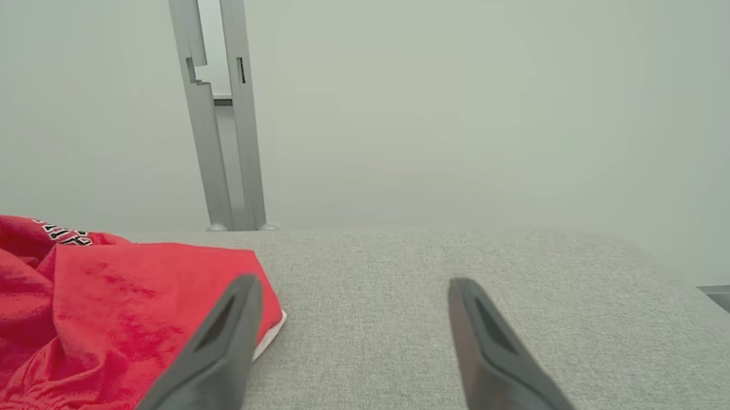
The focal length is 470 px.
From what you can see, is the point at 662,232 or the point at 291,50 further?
the point at 662,232

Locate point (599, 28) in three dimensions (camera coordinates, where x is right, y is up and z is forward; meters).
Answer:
(0.332, 0.249, 0.706)

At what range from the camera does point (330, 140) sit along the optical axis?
2.409 feet

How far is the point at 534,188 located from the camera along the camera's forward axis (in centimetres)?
79.2

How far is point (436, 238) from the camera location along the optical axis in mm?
452

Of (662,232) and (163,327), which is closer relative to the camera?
(163,327)

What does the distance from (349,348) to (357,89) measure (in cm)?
49.0

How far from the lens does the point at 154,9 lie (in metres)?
0.65

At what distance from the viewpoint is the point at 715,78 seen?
29.44 inches

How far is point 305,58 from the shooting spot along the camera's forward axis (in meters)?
0.69

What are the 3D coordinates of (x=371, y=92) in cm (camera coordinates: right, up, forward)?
(0.9, 16.4, 71.0)

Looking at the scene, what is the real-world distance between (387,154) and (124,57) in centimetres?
40.9

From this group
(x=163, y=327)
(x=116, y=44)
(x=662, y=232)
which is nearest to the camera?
(x=163, y=327)

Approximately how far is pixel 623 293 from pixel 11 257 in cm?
42.2

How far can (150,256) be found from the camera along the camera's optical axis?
11.17 inches

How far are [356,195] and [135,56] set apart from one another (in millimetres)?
385

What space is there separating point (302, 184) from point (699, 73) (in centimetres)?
62.3

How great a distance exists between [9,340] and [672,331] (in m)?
0.42

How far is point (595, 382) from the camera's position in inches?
10.89

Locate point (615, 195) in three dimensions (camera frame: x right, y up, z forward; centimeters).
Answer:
(41.8, 1.3, 81.1)

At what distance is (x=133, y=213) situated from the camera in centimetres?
76.0

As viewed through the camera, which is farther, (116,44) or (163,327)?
(116,44)

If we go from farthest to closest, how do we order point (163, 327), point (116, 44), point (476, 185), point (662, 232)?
point (662, 232)
point (476, 185)
point (116, 44)
point (163, 327)
